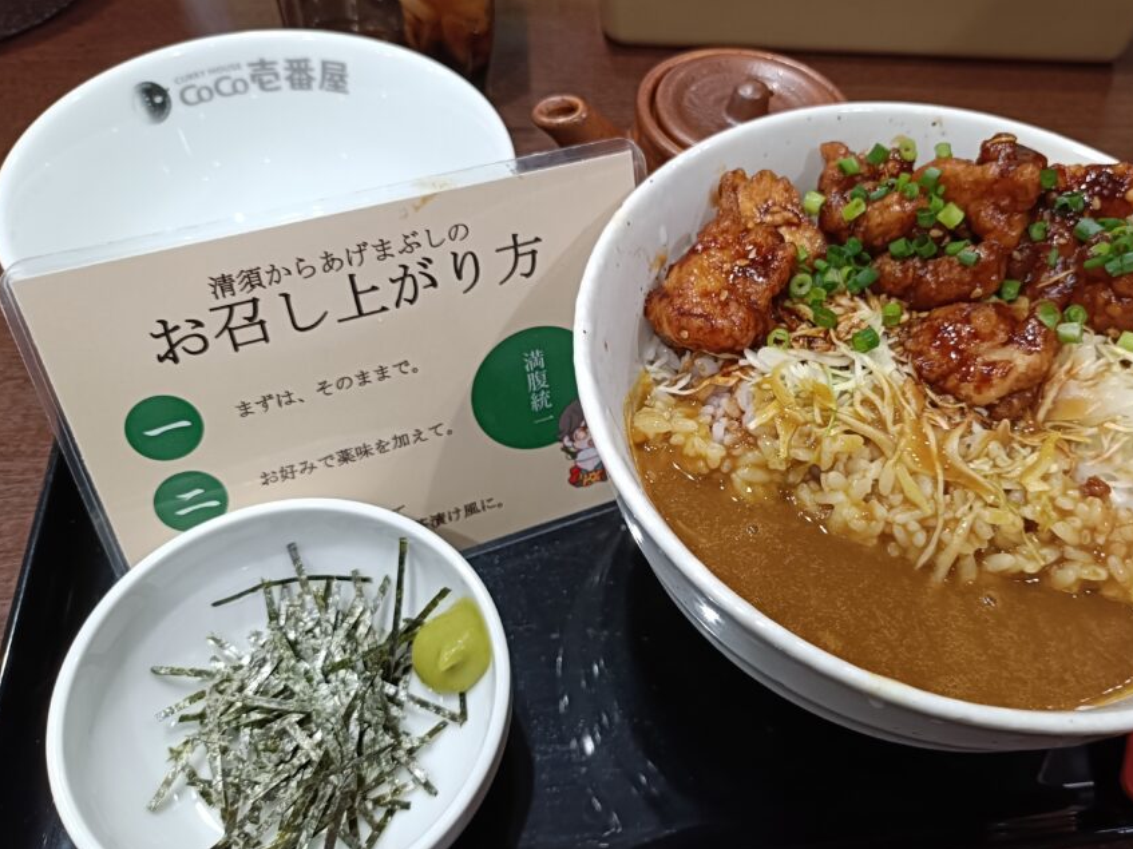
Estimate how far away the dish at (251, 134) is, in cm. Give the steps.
Edges: (0, 207), (494, 106)
Physical span ≈ 16.7 cm
Apparent span = √((494 - 0)² + (207 - 106)²) = 504 px
Focal length ≈ 990 px
Depth = focal length × physical span / apparent span = 990 × 16.7 / 504 = 32.8 cm
